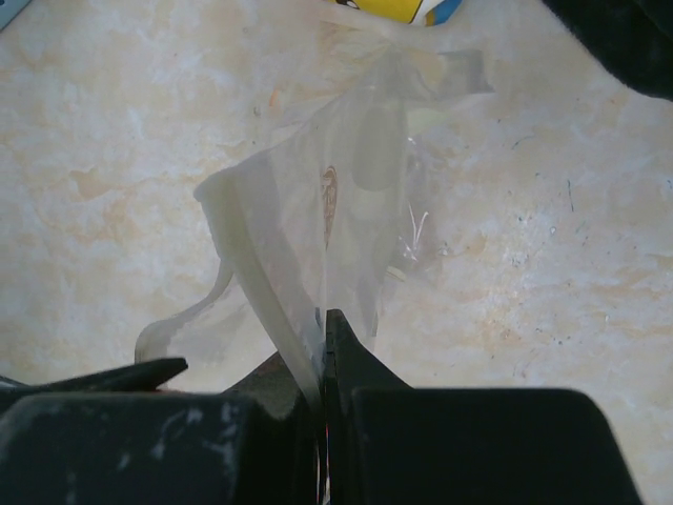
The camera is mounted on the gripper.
Compute the depth of the point at <139, 143> in camera coordinates.

approx. 35.9 cm

Can you tell how far the point at <349, 358> is from the camera?

approx. 9.4 cm

Which of the point at <404, 153> and the point at <143, 205> is at the front, depth-wise?

the point at <404, 153>

How far away does the point at <187, 27> sit from the point where this was shot?

approx. 32.8 cm

Please report the distance between the lens and the point at <342, 291>.

approx. 35.4 cm

How long would a straight line from the point at <404, 153> to the point at <143, 205> be?

approx. 23.7 cm

What depth does the camera see the point at <436, 362> at?

approx. 35.8 cm

